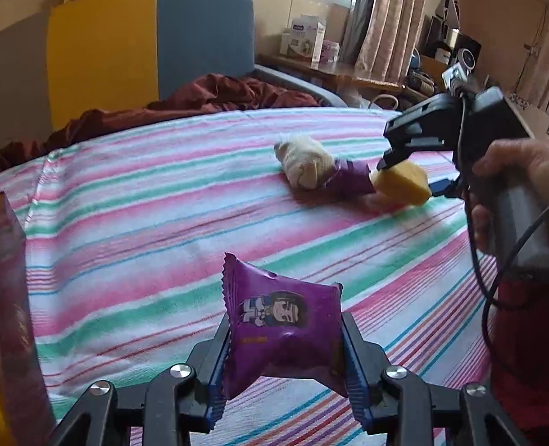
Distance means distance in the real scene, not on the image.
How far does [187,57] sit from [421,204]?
88.7 centimetres

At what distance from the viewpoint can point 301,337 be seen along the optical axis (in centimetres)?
9.1

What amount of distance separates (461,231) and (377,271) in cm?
15.8

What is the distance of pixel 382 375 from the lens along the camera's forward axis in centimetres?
6.9

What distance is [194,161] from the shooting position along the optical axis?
0.322 metres

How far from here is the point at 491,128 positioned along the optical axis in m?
0.142

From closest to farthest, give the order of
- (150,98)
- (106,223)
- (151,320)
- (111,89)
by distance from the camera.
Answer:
(151,320) → (106,223) → (111,89) → (150,98)

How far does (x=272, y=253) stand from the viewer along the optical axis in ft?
0.723

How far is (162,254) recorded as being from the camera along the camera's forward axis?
0.203m

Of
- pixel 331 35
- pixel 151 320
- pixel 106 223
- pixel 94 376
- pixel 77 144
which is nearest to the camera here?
pixel 94 376

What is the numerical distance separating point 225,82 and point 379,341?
64.7 cm

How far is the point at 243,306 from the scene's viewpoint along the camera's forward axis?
9.9 centimetres

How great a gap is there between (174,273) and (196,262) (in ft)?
0.063

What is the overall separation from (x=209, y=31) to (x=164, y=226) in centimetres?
89.4

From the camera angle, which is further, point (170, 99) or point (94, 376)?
point (170, 99)

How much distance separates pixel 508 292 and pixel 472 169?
11.9 cm

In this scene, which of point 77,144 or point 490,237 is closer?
point 490,237

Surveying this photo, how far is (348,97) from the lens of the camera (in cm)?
109.8

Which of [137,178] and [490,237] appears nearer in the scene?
[490,237]

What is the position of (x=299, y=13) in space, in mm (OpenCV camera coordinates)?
(119, -1146, 1189)

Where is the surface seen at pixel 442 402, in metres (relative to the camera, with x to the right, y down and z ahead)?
(0.049, 0.052, 0.057)

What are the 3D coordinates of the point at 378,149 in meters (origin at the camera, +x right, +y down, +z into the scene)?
(0.176, -0.128, 0.439)

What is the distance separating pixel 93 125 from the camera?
1.195 ft
